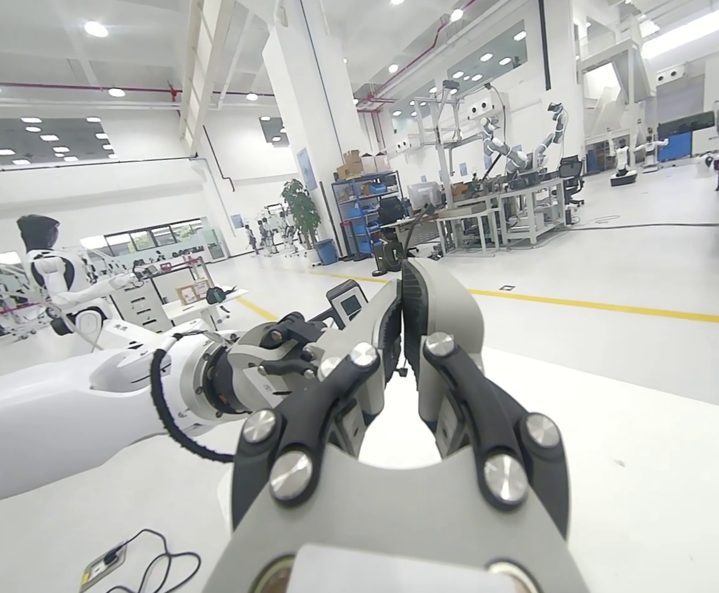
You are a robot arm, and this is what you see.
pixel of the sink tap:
Not visible
